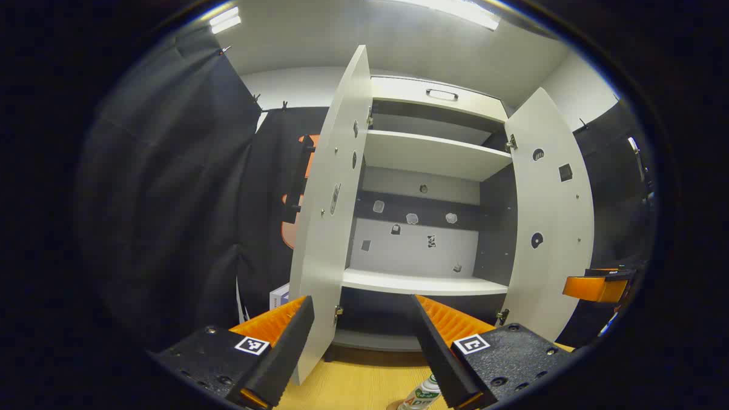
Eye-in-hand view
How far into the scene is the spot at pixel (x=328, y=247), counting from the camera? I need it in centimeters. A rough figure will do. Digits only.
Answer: 28
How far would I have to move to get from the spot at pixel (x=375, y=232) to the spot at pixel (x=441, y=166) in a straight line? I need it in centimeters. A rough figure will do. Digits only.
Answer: 37
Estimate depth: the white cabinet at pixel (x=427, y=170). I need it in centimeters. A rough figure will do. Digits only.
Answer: 72
